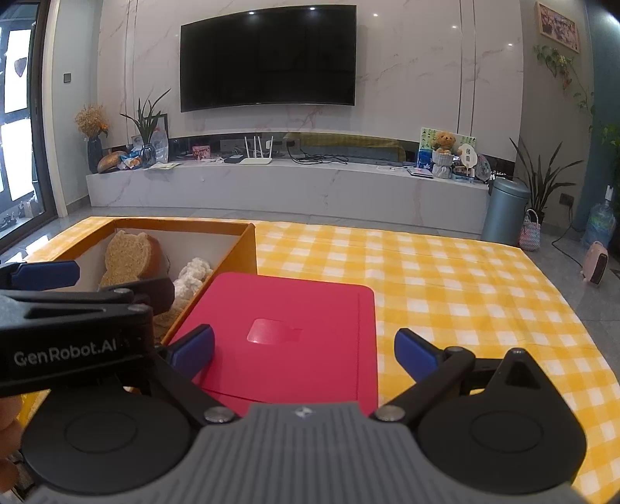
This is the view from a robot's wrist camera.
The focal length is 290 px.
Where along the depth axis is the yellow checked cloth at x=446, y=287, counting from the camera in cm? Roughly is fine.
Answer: approximately 38 cm
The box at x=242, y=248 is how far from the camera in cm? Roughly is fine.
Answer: approximately 27 cm
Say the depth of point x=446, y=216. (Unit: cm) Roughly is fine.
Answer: approximately 156 cm
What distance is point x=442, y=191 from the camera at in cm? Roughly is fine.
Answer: approximately 150 cm
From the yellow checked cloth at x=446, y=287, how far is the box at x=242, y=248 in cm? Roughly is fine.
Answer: approximately 29 cm
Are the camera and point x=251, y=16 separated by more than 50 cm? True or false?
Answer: true
